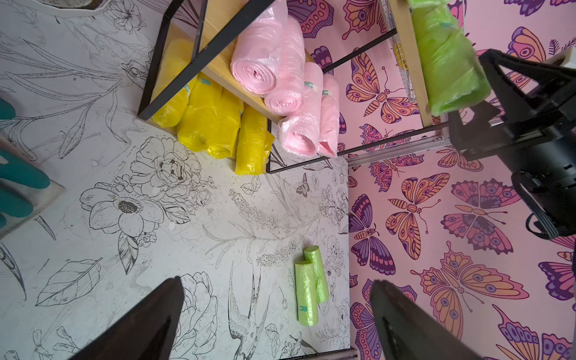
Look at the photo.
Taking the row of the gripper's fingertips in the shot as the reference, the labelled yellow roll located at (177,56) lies above it.
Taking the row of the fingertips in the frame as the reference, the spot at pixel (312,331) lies below it.
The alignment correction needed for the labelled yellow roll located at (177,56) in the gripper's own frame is 16 centimetres left and 10 centimetres up.
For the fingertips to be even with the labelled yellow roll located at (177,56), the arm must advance 31 centimetres.
